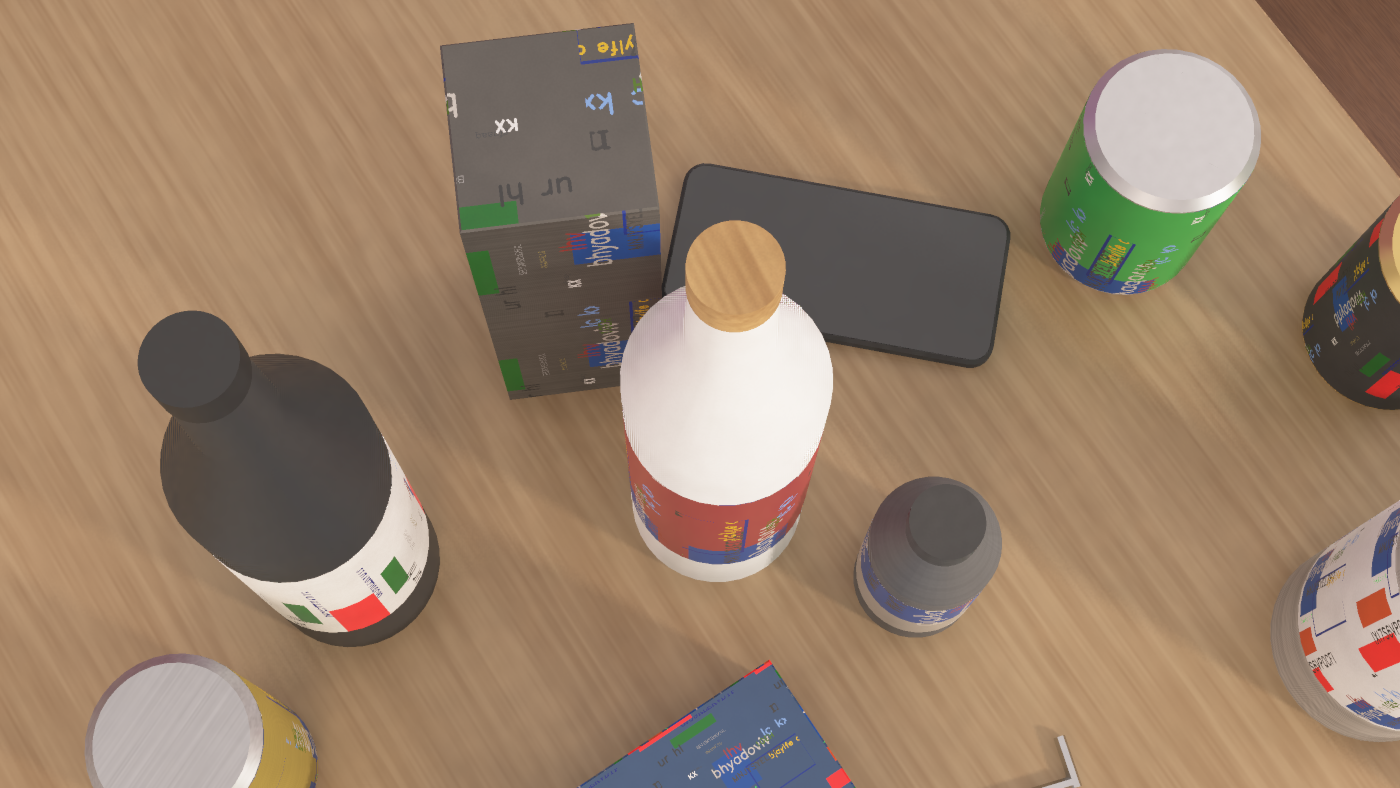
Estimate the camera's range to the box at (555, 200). Roughly 68.0cm
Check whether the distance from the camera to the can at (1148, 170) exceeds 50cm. Yes
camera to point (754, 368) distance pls Roughly 63.0cm
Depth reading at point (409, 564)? Roughly 78.4cm
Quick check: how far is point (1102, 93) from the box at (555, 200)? Roughly 25.7cm
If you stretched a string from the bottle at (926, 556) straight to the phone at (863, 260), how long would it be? Roughly 18.9cm
